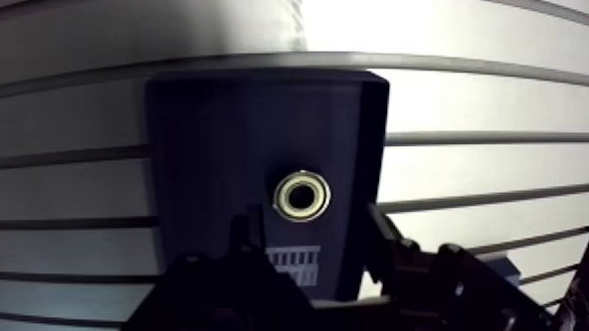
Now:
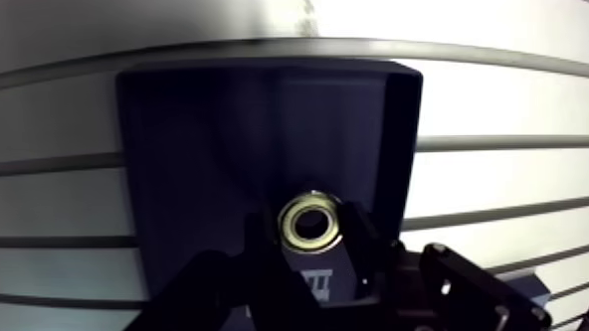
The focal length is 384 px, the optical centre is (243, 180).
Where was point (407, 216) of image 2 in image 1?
[379, 200]
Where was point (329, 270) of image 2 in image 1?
[318, 246]
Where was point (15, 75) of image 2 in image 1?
[51, 78]
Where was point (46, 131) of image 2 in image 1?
[78, 127]
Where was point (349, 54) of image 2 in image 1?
[332, 65]
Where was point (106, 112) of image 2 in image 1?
[131, 112]
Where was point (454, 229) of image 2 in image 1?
[426, 213]
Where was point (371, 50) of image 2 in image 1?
[351, 61]
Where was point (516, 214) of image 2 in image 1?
[484, 201]
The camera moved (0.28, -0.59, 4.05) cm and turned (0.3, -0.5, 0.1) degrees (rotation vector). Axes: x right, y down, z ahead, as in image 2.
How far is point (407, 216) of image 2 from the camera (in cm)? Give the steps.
In image 1: (379, 200)
Lens distortion: too large to triangulate
Depth by eye ~ 20.5 cm
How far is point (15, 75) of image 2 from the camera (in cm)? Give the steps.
In image 1: (51, 78)
Lens distortion: too large to triangulate
Depth by eye ~ 16.8 cm
